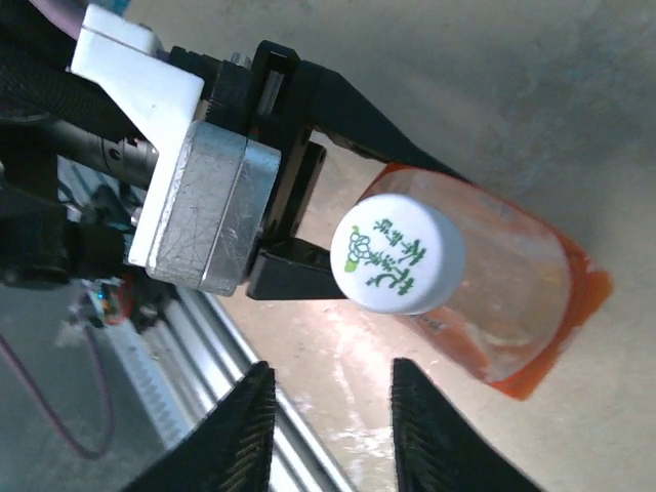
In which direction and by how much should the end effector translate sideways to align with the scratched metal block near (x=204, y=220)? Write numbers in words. Left by three centimetres
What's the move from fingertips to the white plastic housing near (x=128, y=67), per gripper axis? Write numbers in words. Left by five centimetres, up by seven centimetres, forward by three centimetres
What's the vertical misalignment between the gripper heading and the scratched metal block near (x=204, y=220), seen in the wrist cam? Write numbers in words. Up by three centimetres
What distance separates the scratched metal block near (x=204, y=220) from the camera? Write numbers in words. Ten centimetres
